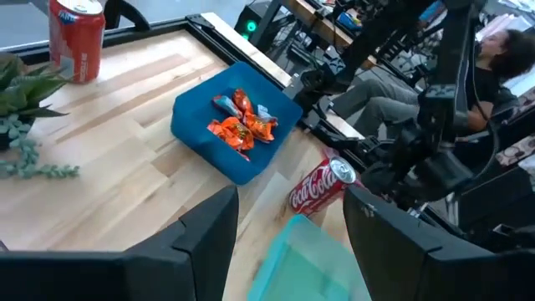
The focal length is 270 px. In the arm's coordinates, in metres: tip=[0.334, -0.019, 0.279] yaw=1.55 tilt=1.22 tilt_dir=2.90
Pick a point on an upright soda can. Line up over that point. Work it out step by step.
Upright soda can: pixel (77, 35)
Where the gripper would land: below the image
Gap right in the image ~ -0.217 m
Gap up in the image ~ 0.317 m
Image right, in the arm's axes = (cos(yaw), sin(yaw)) = (cos(1.55), sin(1.55)) = (0.021, 1.000)
Image up, in the arm's axes = (-sin(yaw), cos(yaw)) = (-1.000, 0.021)
Move = gap right * image right + gap up * image up = -0.217 * (0.021, 1.000) + 0.317 * (-1.000, 0.021) = (-0.322, -0.210) m
Target = tip + move = (0.334, -0.019) + (-0.322, -0.210) = (0.012, -0.229) m
Distance to move = sqrt((-0.322)**2 + (-0.210)**2) = 0.384 m
Lined up to begin with (within 0.02 m)? 0.384 >= 0.02, so no
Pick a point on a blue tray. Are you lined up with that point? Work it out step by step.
Blue tray: pixel (238, 130)
Where the gripper would land: below the image
Gap right in the image ~ 0.059 m
Gap up in the image ~ 0.340 m
Image right, in the arm's axes = (cos(yaw), sin(yaw)) = (cos(1.55), sin(1.55)) = (0.021, 1.000)
Image up, in the arm's axes = (-sin(yaw), cos(yaw)) = (-1.000, 0.021)
Move = gap right * image right + gap up * image up = 0.059 * (0.021, 1.000) + 0.340 * (-1.000, 0.021) = (-0.339, 0.066) m
Target = tip + move = (0.334, -0.019) + (-0.339, 0.066) = (-0.005, 0.047) m
Distance to move = sqrt((-0.339)**2 + 0.066**2) = 0.345 m
Lined up (within 0.02 m)? 0.345 >= 0.02, so no
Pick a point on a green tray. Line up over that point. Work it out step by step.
Green tray: pixel (305, 263)
Where the gripper would land: below the image
Gap right in the image ~ 0.222 m
Gap up in the image ~ 0.134 m
Image right, in the arm's axes = (cos(yaw), sin(yaw)) = (cos(1.55), sin(1.55)) = (0.021, 1.000)
Image up, in the arm's axes = (-sin(yaw), cos(yaw)) = (-1.000, 0.021)
Move = gap right * image right + gap up * image up = 0.222 * (0.021, 1.000) + 0.134 * (-1.000, 0.021) = (-0.129, 0.225) m
Target = tip + move = (0.334, -0.019) + (-0.129, 0.225) = (0.205, 0.206) m
Distance to move = sqrt((-0.129)**2 + 0.225**2) = 0.259 m
Lined up to begin with (within 0.02 m)? 0.259 >= 0.02, so no
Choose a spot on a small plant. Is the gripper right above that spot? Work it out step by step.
Small plant: pixel (25, 109)
Where the gripper would land: below the image
Gap right in the image ~ -0.203 m
Gap up in the image ~ 0.181 m
Image right, in the arm's axes = (cos(yaw), sin(yaw)) = (cos(1.55), sin(1.55)) = (0.021, 1.000)
Image up, in the arm's axes = (-sin(yaw), cos(yaw)) = (-1.000, 0.021)
Move = gap right * image right + gap up * image up = -0.203 * (0.021, 1.000) + 0.181 * (-1.000, 0.021) = (-0.185, -0.199) m
Target = tip + move = (0.334, -0.019) + (-0.185, -0.199) = (0.149, -0.218) m
Distance to move = sqrt((-0.185)**2 + (-0.199)**2) = 0.272 m
Lined up (within 0.02 m)? 0.272 >= 0.02, so no
